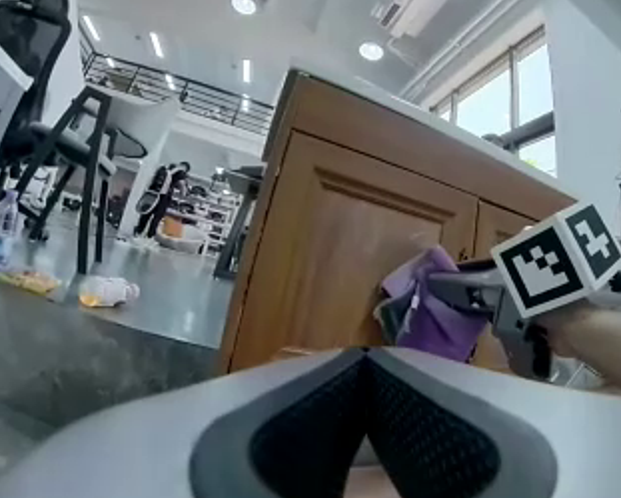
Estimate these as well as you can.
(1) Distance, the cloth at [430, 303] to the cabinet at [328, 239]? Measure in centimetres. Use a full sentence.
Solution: The Euclidean distance from the cloth at [430, 303] to the cabinet at [328, 239] measures 14.0 cm.
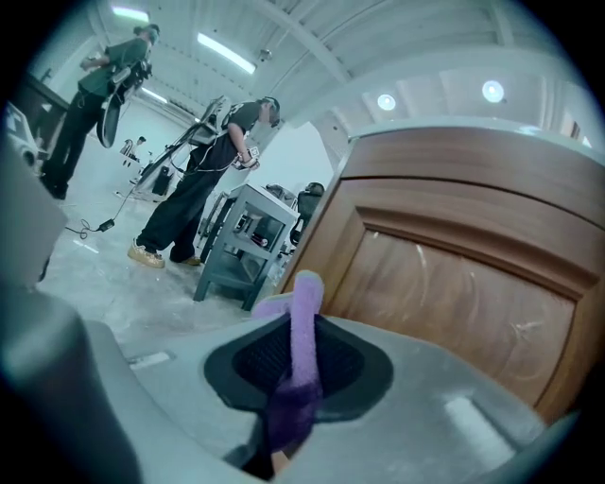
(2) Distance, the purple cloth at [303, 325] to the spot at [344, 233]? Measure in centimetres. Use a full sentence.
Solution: The Euclidean distance from the purple cloth at [303, 325] to the spot at [344, 233] measures 8.6 cm.
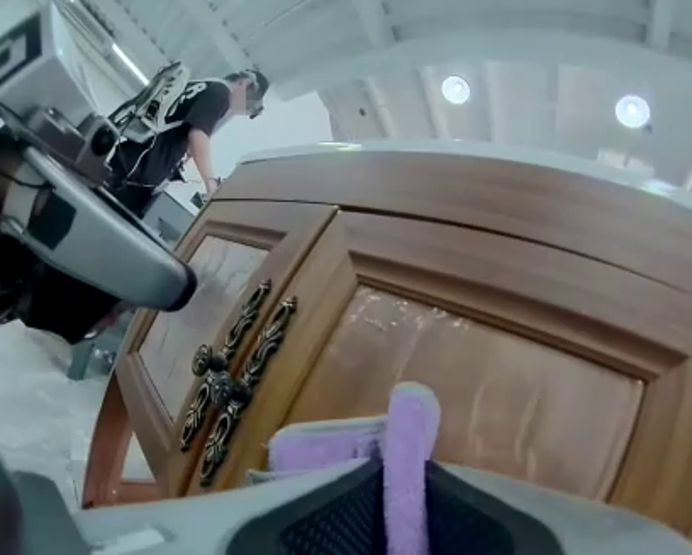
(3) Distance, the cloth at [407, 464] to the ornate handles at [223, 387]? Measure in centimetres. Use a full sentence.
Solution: The Euclidean distance from the cloth at [407, 464] to the ornate handles at [223, 387] measures 12.0 cm.
